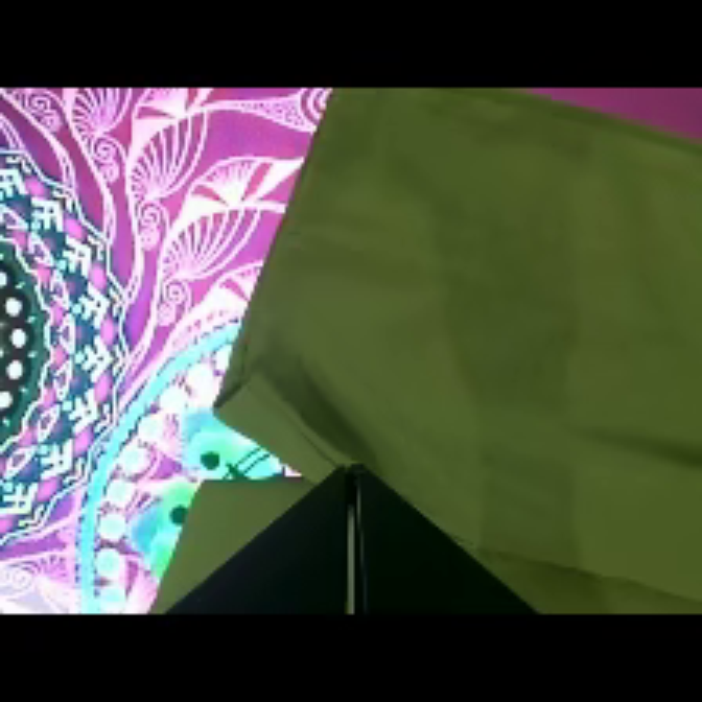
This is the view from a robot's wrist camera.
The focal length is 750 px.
**Question:** Say the depth of the spot at pixel 76,515. (Unit: millimetres)
**Answer:** 442 mm

**Question:** camera to the spot at pixel 490,499 distance pls
(Unit: millimetres)
**Answer:** 413 mm

**Question:** the camera and the spot at pixel 603,111 less than 700 mm apart?
**Answer:** yep

**Question:** Report the depth value at the spot at pixel 606,496. (Unit: millimetres)
**Answer:** 403 mm

